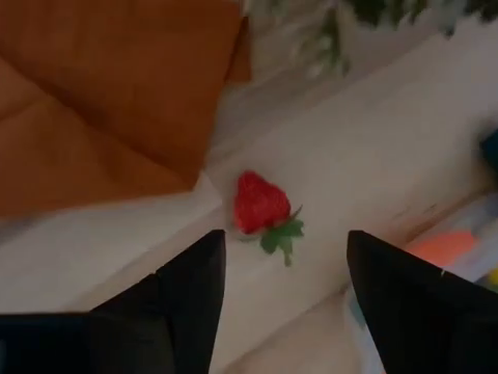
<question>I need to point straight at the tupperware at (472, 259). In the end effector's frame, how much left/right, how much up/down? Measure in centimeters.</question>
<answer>9.7 centimeters right, then 3.4 centimeters down</answer>
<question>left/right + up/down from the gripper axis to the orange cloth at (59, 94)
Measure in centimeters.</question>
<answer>10.2 centimeters left, then 4.4 centimeters up</answer>
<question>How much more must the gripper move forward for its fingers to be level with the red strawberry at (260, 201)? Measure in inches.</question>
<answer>2.6 inches</answer>
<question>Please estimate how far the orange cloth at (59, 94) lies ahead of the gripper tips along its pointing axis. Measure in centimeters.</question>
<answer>6.4 centimeters</answer>
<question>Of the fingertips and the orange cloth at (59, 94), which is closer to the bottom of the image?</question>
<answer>the fingertips</answer>
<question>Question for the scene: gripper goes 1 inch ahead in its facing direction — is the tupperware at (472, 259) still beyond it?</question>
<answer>yes</answer>
